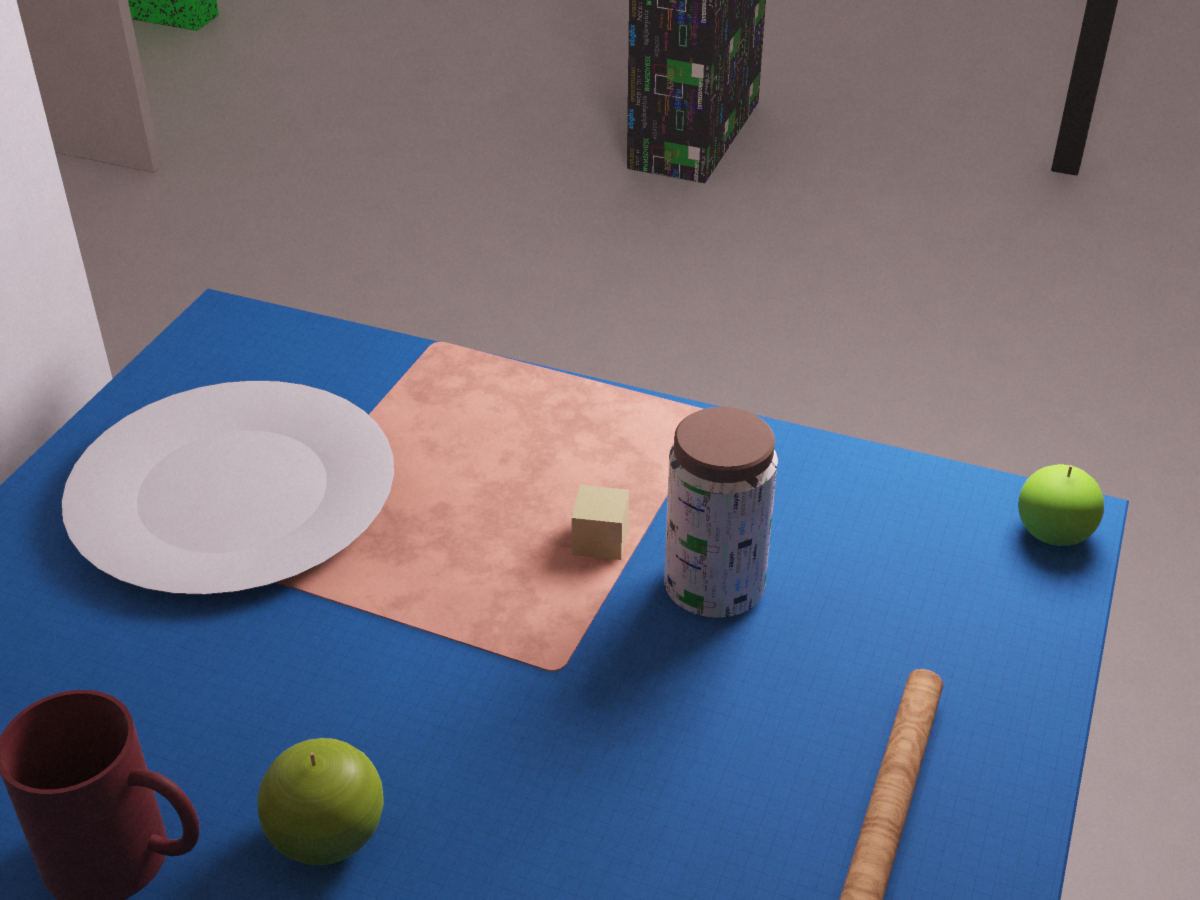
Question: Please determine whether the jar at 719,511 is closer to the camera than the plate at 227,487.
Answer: Yes

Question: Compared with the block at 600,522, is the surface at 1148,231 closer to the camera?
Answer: No

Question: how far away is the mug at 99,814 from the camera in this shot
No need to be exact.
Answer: 3 feet

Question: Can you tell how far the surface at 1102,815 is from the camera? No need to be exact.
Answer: 6 feet

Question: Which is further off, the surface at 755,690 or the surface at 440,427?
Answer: The surface at 440,427

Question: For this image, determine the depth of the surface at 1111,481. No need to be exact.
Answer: 8 feet

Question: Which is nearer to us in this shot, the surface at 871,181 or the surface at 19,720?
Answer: The surface at 19,720

